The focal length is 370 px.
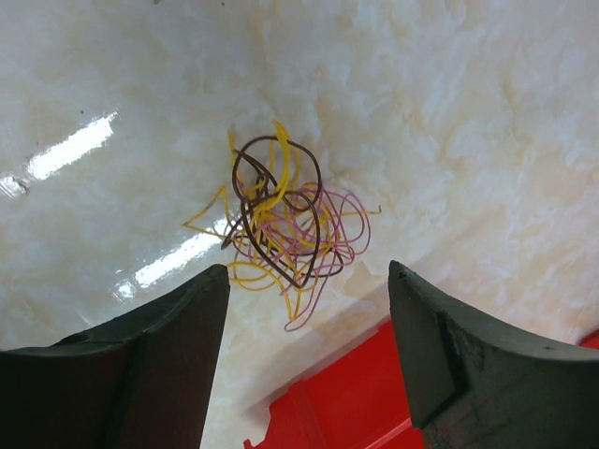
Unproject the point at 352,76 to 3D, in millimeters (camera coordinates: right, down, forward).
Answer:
(27, -85, 207)

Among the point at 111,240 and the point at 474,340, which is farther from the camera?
the point at 111,240

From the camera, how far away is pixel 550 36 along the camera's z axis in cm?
23.9

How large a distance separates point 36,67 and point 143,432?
16.4cm

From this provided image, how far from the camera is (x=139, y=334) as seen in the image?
0.077 metres

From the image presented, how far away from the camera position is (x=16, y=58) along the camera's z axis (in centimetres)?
15.6

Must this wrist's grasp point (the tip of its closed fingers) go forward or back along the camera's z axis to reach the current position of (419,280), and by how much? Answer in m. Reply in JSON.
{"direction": "back", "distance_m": 0.029}

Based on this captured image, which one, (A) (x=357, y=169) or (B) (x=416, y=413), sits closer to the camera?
(B) (x=416, y=413)

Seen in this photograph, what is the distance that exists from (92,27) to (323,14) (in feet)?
0.360

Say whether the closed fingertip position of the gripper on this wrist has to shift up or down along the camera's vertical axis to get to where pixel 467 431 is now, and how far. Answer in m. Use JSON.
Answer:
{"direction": "down", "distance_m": 0.023}

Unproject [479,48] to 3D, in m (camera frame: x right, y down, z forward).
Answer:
(0.109, -0.111, 0.226)

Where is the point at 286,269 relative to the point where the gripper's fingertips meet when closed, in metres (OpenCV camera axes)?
(-0.013, 0.012, 0.103)

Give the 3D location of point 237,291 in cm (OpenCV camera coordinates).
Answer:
(-4.5, 4.5, 24.7)

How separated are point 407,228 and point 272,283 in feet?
0.353

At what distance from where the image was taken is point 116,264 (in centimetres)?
21.1

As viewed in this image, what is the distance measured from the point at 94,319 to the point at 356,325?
0.190 metres

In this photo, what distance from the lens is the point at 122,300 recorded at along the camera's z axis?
223 millimetres

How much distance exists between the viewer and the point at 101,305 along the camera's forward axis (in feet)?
0.720

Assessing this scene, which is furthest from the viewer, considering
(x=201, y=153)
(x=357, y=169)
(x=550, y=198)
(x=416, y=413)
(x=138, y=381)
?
(x=550, y=198)

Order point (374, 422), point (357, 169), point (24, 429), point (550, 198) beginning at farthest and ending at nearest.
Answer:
1. point (550, 198)
2. point (374, 422)
3. point (357, 169)
4. point (24, 429)

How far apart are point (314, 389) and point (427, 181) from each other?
0.191 meters

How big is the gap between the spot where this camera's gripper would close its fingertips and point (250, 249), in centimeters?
9.4

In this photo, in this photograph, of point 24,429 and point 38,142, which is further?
point 38,142

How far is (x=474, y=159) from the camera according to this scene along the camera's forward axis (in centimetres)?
26.4

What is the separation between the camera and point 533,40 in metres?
0.236

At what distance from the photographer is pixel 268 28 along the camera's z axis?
0.599 feet

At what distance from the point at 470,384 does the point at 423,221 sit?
0.214 metres
